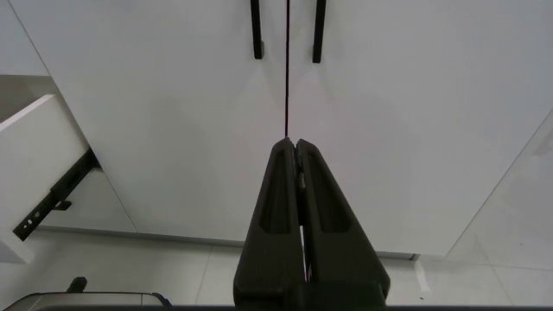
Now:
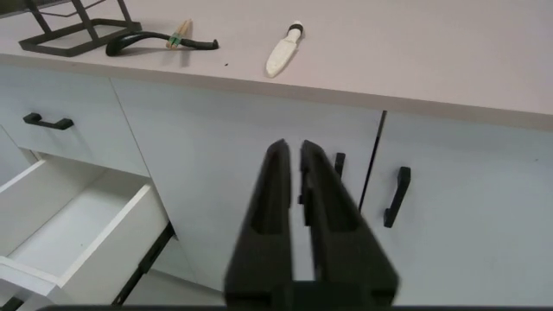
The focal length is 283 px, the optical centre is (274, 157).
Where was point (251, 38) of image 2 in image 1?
out of view
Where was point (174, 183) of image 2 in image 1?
[79, 77]
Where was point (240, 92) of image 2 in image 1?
out of view
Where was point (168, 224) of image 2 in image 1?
[89, 151]
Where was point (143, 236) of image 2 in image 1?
[51, 155]
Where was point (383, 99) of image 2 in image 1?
out of view
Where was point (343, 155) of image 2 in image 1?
out of view
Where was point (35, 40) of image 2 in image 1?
out of view
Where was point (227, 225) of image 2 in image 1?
[153, 126]
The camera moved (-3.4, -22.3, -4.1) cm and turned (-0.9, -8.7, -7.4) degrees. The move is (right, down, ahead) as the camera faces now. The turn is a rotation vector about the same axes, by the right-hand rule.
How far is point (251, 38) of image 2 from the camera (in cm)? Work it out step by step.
In image 1: out of view, so can't triangulate
Estimated depth ≈ 45.7 cm
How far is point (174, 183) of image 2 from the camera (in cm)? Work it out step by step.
In image 1: (79, 77)
Lens distortion: small
With the camera's turn undone = (79, 77) rotated by (0.9, 8.7, 7.4) degrees = (147, 59)
Disparity in y = 59 - 183 = -124 px
Pixels from centre = 59 - 157 = -98 px
Depth = (focal length × move down - pixels from centre × move ahead) / disparity = (283 × (-22.3) - (-98) × (-4.1)) / (-124) = (-6310.9 - 401.8) / (-124) = -6712.7 / (-124) = 54.1 cm
